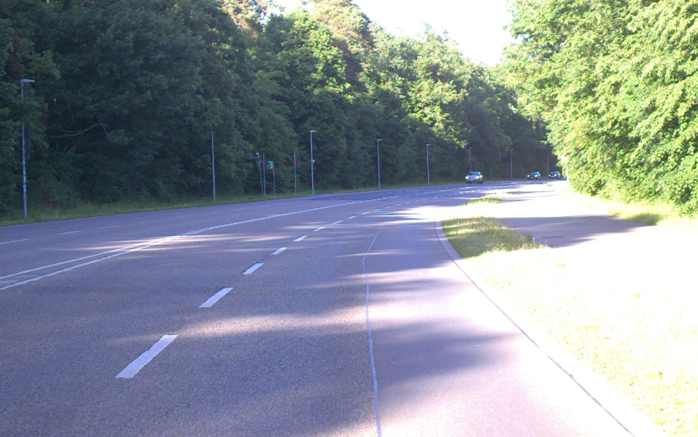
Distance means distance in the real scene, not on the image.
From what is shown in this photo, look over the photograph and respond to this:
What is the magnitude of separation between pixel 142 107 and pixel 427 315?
5551 centimetres

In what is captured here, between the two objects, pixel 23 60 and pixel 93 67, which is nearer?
pixel 23 60

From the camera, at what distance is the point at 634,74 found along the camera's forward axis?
165ft

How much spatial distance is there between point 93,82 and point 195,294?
5471cm

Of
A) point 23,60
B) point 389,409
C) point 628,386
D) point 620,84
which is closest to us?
point 389,409

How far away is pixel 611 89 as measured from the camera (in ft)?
173

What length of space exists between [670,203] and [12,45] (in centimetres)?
2508

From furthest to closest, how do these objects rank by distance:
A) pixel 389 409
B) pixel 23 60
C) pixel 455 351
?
pixel 23 60
pixel 455 351
pixel 389 409

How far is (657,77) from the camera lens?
145 feet

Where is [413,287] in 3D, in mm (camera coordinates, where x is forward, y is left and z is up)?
(20327, -854, -908)

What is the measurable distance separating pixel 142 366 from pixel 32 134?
48129 millimetres

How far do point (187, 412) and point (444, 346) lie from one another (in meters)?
4.19

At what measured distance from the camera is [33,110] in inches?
2316

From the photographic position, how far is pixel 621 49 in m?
52.1

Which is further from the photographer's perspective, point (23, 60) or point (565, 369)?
point (23, 60)

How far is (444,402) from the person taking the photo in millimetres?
10154

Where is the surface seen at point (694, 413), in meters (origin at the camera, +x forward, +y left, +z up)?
(9.70, -2.19, -1.23)

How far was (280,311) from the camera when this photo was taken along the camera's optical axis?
54.4ft

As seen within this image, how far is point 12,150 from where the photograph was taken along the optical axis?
5696 cm

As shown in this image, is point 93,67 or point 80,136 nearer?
point 93,67

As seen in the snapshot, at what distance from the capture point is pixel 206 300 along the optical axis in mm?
17834

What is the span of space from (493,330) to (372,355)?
2.43m

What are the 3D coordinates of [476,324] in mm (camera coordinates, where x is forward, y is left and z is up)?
(15589, -1298, -1066)
